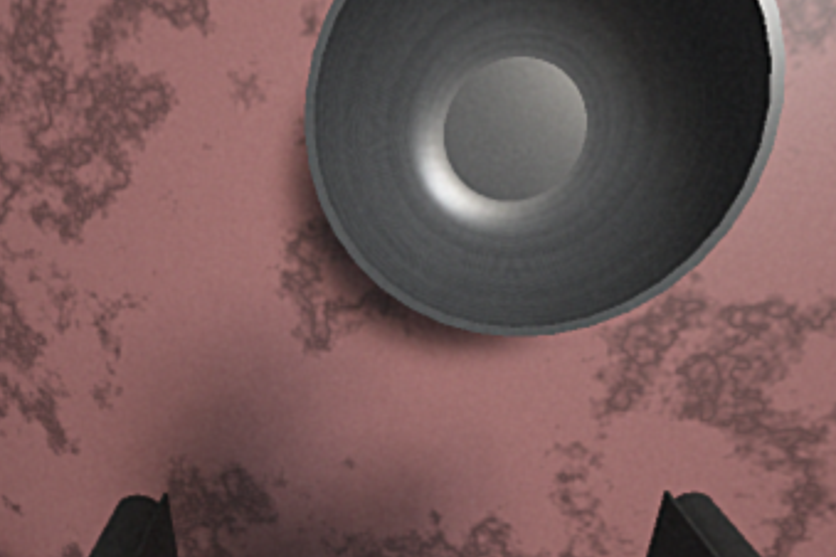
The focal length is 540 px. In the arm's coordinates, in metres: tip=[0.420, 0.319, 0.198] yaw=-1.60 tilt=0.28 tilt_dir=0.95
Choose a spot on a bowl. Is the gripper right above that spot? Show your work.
Bowl: pixel (543, 92)
Going straight down, the gripper lands at: (455, 324)
Error right in the image: about 0.026 m
Error up in the image: about 0.087 m
Image right, in the arm's axes = (cos(yaw), sin(yaw)) = (cos(-1.60), sin(-1.60)) = (-0.029, -1.000)
Image up, in the arm's axes = (-sin(yaw), cos(yaw)) = (1.000, -0.029)
Move = error right * image right + error up * image up = 0.026 * (-0.029, -1.000) + 0.087 * (1.000, -0.029) = (0.086, -0.029) m
Target = tip + move = (0.420, 0.319) + (0.086, -0.029) = (0.506, 0.290) m
Distance to move = sqrt(0.086^2 + (-0.029)^2) = 0.091 m
Lined up (within 0.02 m)? 0.091 >= 0.02, so no
